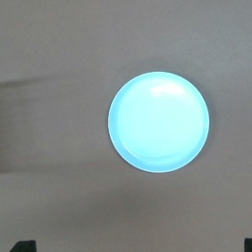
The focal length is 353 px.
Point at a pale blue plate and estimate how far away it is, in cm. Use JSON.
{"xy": [158, 123], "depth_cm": 66.5}
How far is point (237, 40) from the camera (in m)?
0.654
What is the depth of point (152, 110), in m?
0.664
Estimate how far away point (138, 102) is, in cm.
66.3
